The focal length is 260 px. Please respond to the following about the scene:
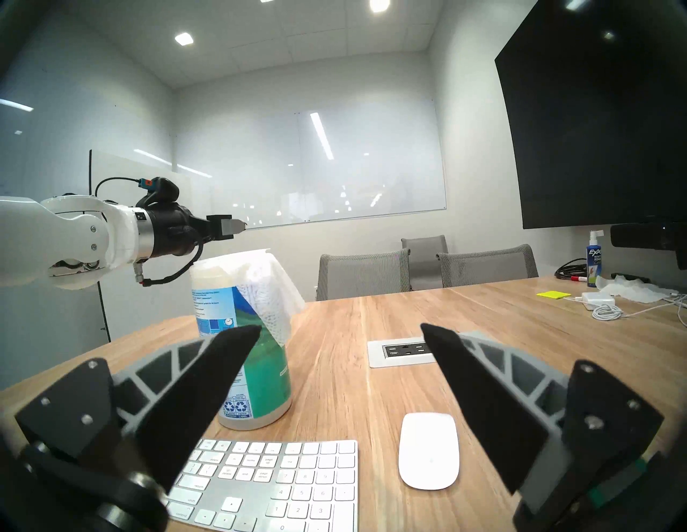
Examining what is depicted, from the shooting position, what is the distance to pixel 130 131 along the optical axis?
212.5 centimetres

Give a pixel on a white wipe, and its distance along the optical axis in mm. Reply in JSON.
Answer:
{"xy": [272, 294], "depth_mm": 299}

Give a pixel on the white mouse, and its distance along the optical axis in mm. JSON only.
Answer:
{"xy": [430, 449], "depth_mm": 227}

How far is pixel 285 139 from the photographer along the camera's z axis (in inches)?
108.69

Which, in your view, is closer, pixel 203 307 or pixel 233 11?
pixel 203 307

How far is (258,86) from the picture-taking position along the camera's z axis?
2.742 metres

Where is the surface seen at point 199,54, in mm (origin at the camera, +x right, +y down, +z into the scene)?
(-1443, -2110, 2275)

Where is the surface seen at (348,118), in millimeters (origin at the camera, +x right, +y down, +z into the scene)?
(88, -1509, 2694)

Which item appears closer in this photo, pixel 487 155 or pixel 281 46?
pixel 487 155

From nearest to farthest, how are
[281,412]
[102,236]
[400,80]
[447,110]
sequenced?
[102,236] < [281,412] < [447,110] < [400,80]

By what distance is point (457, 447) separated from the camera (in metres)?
0.222

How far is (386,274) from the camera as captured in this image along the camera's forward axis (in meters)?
1.148

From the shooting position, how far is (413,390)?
14.14 inches

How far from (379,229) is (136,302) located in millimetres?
2288

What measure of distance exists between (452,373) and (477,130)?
7.314 ft

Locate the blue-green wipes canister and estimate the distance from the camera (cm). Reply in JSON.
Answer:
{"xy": [261, 379], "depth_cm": 30.3}

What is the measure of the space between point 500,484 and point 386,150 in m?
2.864

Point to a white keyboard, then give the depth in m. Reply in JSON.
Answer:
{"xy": [274, 478], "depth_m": 0.217}

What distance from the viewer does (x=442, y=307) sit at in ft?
2.492

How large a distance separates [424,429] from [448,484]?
0.224 feet

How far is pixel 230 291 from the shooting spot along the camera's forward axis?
0.290 metres
